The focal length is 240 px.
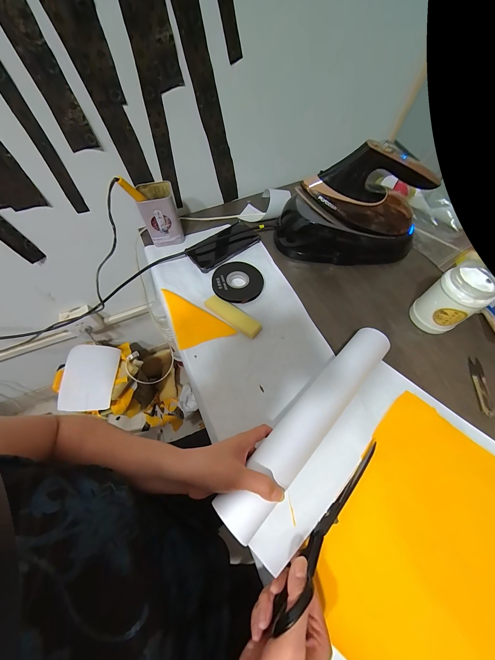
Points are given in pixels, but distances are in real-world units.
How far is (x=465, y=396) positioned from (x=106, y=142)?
2.651 ft

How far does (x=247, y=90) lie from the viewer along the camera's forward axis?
0.497 metres

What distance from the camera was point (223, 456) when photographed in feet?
0.943

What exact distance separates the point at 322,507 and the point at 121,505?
9.38 inches

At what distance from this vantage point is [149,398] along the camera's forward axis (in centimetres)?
110.6

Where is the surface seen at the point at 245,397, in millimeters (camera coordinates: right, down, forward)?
(-4, 114, 413)

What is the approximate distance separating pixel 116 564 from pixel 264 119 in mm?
790

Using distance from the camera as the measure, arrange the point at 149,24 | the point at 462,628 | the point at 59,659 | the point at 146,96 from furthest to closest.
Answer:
the point at 146,96 → the point at 149,24 → the point at 462,628 → the point at 59,659

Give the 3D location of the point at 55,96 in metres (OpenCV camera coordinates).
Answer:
(-0.319, -0.388, 0.405)

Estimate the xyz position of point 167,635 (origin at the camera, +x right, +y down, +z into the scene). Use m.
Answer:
(-0.070, 0.268, 0.213)

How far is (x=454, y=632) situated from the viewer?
0.907 ft

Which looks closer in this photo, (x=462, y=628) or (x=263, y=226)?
(x=462, y=628)

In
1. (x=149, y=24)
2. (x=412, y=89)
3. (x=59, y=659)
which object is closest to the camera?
(x=59, y=659)

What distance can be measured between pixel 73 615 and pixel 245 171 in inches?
30.61

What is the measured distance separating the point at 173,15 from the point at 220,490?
69.0 cm

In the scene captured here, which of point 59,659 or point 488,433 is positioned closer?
point 59,659

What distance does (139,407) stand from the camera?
94.4 cm

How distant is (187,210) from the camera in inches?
24.91

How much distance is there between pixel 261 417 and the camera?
394 millimetres

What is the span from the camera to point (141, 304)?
2.794ft

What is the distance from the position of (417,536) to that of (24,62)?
0.876 metres

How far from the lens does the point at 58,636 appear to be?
0.533ft

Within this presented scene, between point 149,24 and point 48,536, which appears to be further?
point 149,24
